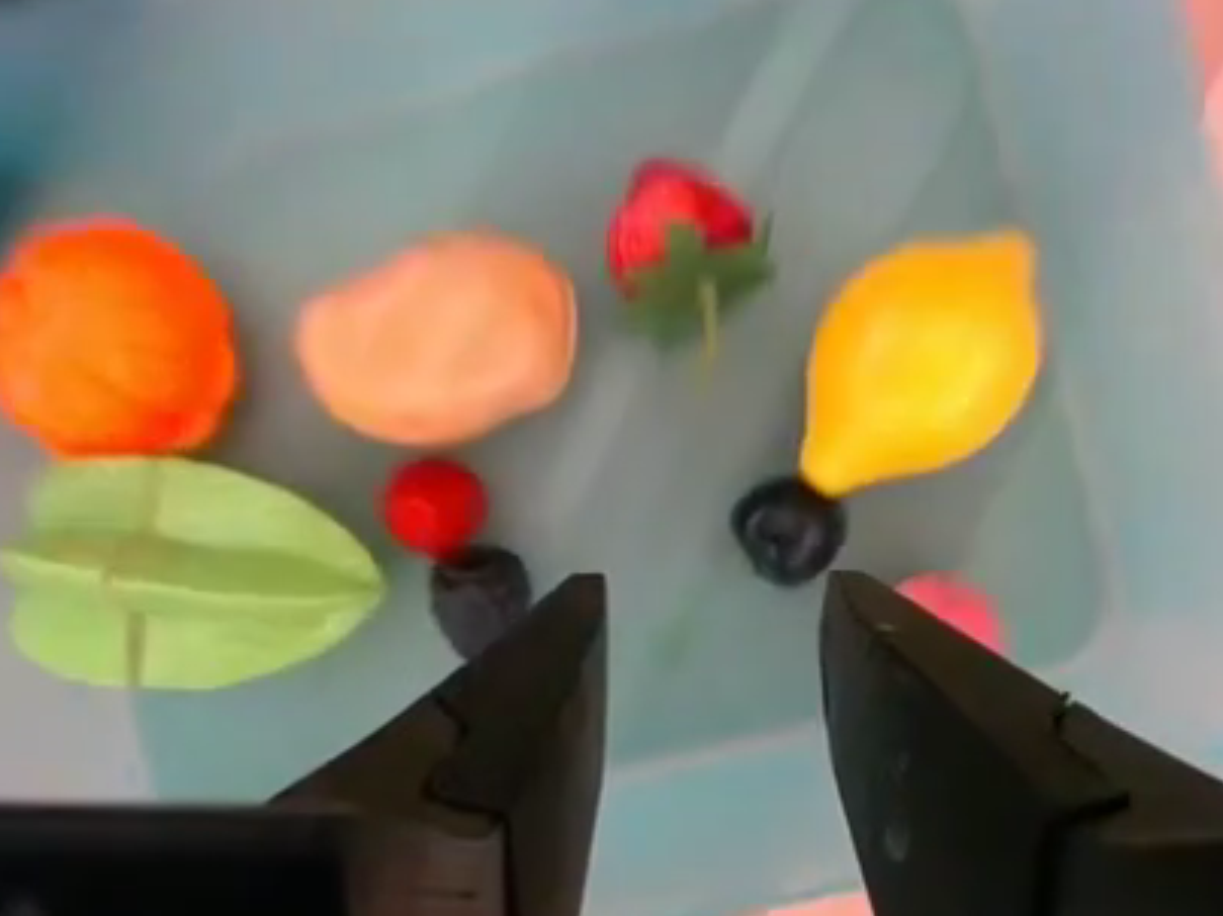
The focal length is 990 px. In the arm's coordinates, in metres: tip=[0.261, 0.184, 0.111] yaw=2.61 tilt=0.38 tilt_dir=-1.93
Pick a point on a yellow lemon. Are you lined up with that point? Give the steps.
Yellow lemon: pixel (921, 362)
Going straight down, the gripper lands at: (712, 542)
Offset right in the image ≈ 0.038 m
Offset up in the image ≈ 0.036 m
Image right, in the arm's axes = (cos(yaw), sin(yaw)) = (cos(2.61), sin(2.61)) = (-0.862, 0.507)
Image up, in the arm's axes = (-sin(yaw), cos(yaw)) = (-0.507, -0.862)
Move = offset right × image right + offset up × image up = 0.038 × (-0.862, 0.507) + 0.036 × (-0.507, -0.862) = (-0.051, -0.012) m
Target = tip + move = (0.261, 0.184) + (-0.051, -0.012) = (0.210, 0.172) m
Distance to move = √((-0.051)² + (-0.012)²) = 0.052 m
Lined up (within 0.02 m)? 0.052 ≥ 0.02, so no
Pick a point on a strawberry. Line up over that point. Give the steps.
Strawberry: pixel (684, 229)
Going straight down, the gripper lands at: (712, 542)
Offset right in the image ≈ -0.005 m
Offset up in the image ≈ 0.064 m
Image right, in the arm's axes = (cos(yaw), sin(yaw)) = (cos(2.61), sin(2.61)) = (-0.862, 0.507)
Image up, in the arm's axes = (-sin(yaw), cos(yaw)) = (-0.507, -0.862)
Move = offset right × image right + offset up × image up = -0.005 × (-0.862, 0.507) + 0.064 × (-0.507, -0.862) = (-0.028, -0.058) m
Target = tip + move = (0.261, 0.184) + (-0.028, -0.058) = (0.233, 0.126) m
Distance to move = √((-0.028)² + (-0.058)²) = 0.064 m
Lined up before the move (within 0.02 m)? 0.064 ≥ 0.02, so no
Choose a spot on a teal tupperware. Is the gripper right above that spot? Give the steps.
Teal tupperware: pixel (1169, 374)
Going straight down, the gripper lands at: (712, 542)
Offset right in the image ≈ 0.104 m
Offset up in the image ≈ 0.038 m
Image right, in the arm's axes = (cos(yaw), sin(yaw)) = (cos(2.61), sin(2.61)) = (-0.862, 0.507)
Image up, in the arm's axes = (-sin(yaw), cos(yaw)) = (-0.507, -0.862)
Move = offset right × image right + offset up × image up = 0.104 × (-0.862, 0.507) + 0.038 × (-0.507, -0.862) = (-0.109, 0.020) m
Target = tip + move = (0.261, 0.184) + (-0.109, 0.020) = (0.152, 0.204) m
Distance to move = √((-0.109)² + 0.020²) = 0.111 m
Lined up (within 0.02 m)? 0.111 ≥ 0.02, so no
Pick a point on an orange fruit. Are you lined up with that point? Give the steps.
Orange fruit: pixel (101, 338)
Going straight down, the gripper lands at: (712, 542)
Offset right in the image ≈ -0.123 m
Offset up in the image ≈ 0.044 m
Image right, in the arm's axes = (cos(yaw), sin(yaw)) = (cos(2.61), sin(2.61)) = (-0.862, 0.507)
Image up, in the arm's axes = (-sin(yaw), cos(yaw)) = (-0.507, -0.862)
Move = offset right × image right + offset up × image up = -0.123 × (-0.862, 0.507) + 0.044 × (-0.507, -0.862) = (0.084, -0.100) m
Target = tip + move = (0.261, 0.184) + (0.084, -0.100) = (0.345, 0.084) m
Distance to move = √(0.084² + (-0.100)²) = 0.131 m
Lined up (within 0.02 m)? 0.131 ≥ 0.02, so no
